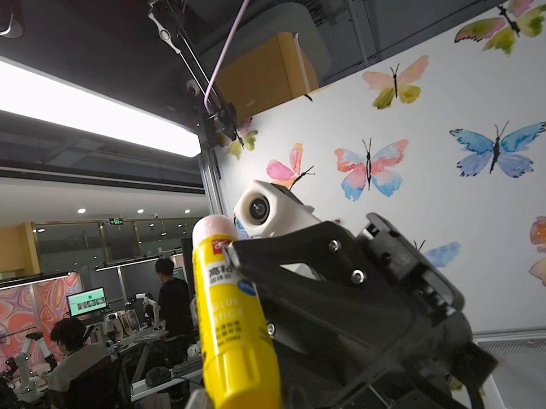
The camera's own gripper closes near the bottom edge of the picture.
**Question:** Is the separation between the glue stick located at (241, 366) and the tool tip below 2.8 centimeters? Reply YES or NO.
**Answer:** YES

